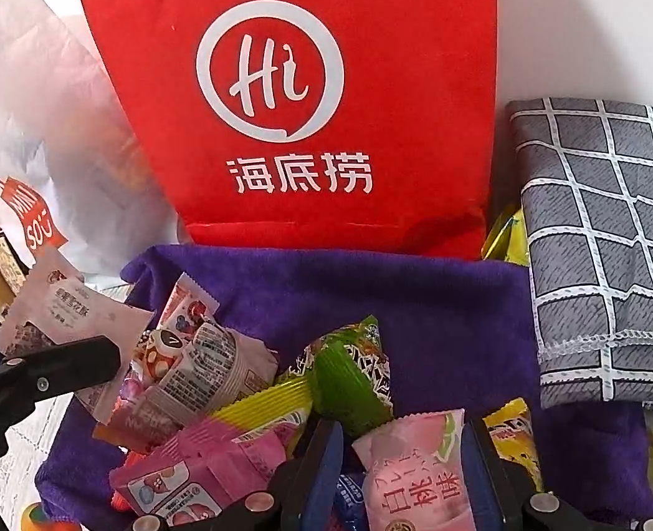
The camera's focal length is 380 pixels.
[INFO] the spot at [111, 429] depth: 162 millimeters.
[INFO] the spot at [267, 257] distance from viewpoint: 265 millimeters.
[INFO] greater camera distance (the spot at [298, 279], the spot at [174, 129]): The spot at [298, 279].
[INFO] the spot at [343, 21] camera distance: 151 millimeters.
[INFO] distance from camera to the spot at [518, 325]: 196 millimeters.
